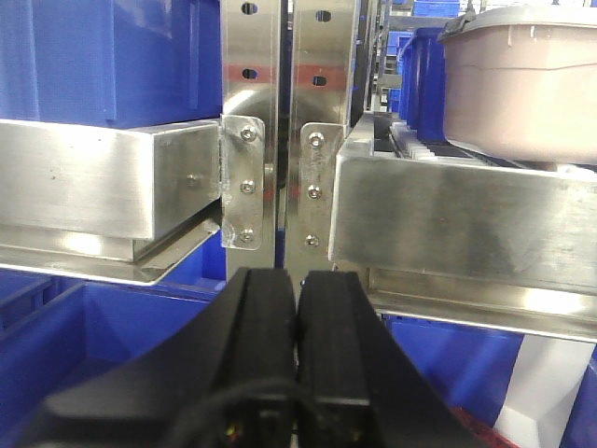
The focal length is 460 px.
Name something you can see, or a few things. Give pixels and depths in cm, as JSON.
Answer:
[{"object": "perforated uprights", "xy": [312, 103], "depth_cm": 38.2}]

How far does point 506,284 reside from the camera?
27.6 centimetres

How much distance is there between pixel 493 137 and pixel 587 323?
25.0 cm

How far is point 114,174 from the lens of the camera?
0.287 metres

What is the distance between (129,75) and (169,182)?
180 mm

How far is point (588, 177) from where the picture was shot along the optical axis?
0.246 m

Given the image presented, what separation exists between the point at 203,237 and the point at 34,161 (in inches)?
5.89

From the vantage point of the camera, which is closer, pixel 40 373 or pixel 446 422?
pixel 446 422

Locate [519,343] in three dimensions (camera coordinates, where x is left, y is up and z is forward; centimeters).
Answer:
(-41.1, -24.6, 81.6)

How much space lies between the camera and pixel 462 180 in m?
0.260

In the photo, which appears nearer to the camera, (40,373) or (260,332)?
(260,332)

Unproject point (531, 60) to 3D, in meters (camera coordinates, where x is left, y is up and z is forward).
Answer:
(-0.242, 0.144, 0.457)

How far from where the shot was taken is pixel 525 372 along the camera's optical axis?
83.0cm

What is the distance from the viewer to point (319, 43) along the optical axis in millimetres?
364

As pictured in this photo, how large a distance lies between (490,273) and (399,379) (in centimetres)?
22.7

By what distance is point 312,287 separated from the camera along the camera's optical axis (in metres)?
0.104

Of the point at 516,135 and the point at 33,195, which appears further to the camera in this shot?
the point at 516,135

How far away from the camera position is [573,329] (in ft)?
0.950
